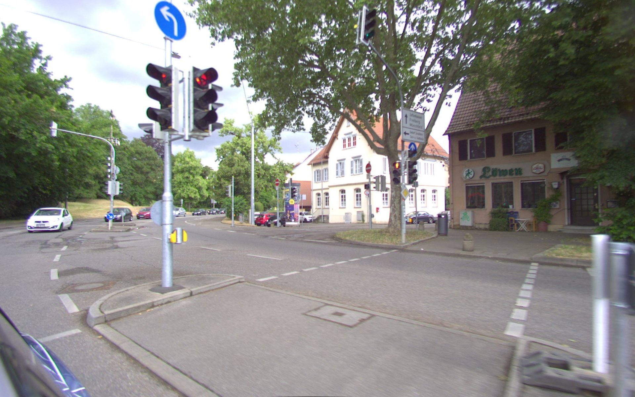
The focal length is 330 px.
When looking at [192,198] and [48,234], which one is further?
[192,198]

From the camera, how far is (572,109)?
1271 cm

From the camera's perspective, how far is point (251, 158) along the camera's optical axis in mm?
37914

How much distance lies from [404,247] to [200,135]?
970 cm

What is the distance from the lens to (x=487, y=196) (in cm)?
2105

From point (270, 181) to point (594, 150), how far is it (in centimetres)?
3228

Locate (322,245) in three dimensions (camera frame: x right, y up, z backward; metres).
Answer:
(0.46, -2.10, -14.94)

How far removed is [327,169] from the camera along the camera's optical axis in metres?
46.6

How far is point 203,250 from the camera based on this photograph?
12.6 meters

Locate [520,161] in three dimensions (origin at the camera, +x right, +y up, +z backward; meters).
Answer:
(12.37, 2.10, -19.69)

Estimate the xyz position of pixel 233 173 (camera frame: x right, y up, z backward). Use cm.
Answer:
(-812, 244, -3404)

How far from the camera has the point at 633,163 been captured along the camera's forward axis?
1256 cm

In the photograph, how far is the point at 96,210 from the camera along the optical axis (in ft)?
195

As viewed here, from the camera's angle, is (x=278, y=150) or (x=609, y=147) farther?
(x=278, y=150)

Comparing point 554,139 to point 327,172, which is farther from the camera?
point 327,172

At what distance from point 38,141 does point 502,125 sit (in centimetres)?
3299

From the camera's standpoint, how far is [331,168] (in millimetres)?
41586

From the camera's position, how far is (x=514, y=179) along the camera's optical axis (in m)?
19.9

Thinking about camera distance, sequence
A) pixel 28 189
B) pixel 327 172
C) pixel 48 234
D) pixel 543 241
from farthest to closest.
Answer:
1. pixel 327 172
2. pixel 28 189
3. pixel 48 234
4. pixel 543 241

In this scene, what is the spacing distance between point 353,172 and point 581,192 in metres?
22.6

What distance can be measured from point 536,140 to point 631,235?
830 cm

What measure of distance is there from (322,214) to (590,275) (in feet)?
117

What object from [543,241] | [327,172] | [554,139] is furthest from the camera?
[327,172]
